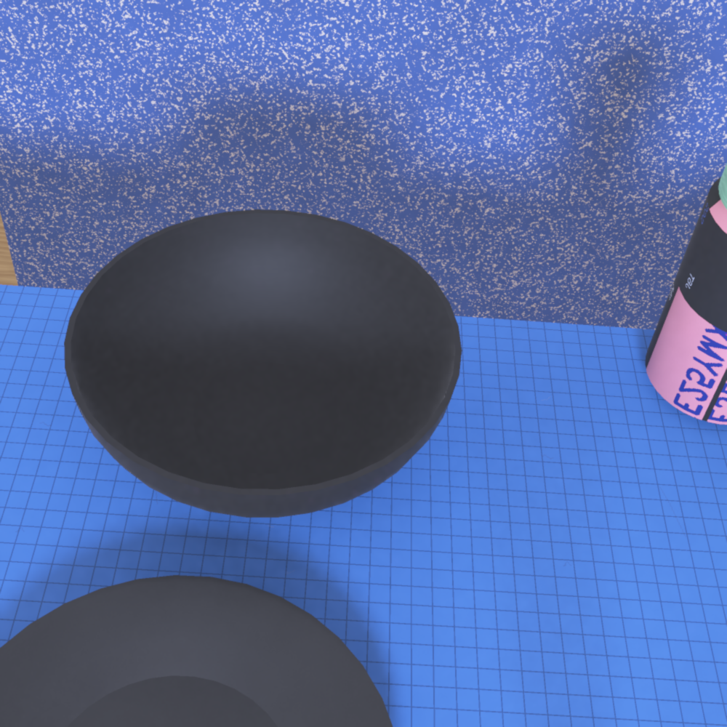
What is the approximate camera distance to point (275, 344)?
560 millimetres

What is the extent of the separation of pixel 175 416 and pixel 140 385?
0.023m

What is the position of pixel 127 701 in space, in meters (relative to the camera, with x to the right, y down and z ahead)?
(-0.096, 0.138, 0.422)

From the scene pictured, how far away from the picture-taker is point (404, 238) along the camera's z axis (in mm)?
999

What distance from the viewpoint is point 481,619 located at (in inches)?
18.20

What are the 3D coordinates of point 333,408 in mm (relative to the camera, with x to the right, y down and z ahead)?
(-16, 23, 535)

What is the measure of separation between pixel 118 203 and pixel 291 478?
21.88 inches

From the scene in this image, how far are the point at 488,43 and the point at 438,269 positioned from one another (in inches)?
9.81

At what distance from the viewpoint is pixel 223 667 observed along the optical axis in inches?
17.00

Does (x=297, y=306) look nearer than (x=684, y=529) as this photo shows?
No

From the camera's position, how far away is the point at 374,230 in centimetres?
99.3

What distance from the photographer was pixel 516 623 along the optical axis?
46.2cm

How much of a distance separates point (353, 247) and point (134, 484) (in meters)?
0.167

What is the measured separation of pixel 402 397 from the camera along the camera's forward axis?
1.714 ft

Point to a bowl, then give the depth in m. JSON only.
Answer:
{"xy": [262, 361], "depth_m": 0.554}

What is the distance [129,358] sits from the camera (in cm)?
52.3

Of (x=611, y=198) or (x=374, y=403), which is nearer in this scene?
(x=374, y=403)

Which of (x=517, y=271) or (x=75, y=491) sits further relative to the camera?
(x=517, y=271)
